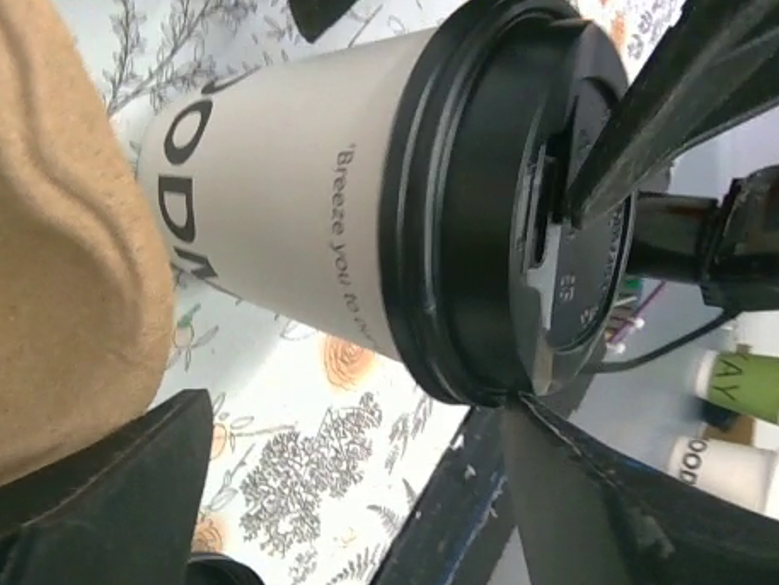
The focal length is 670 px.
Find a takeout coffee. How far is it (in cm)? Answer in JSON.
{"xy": [369, 191], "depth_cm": 12.1}
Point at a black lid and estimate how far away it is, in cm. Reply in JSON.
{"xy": [498, 294], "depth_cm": 11.9}
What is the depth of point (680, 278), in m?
0.464
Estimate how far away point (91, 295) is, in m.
0.116
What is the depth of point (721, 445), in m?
0.786
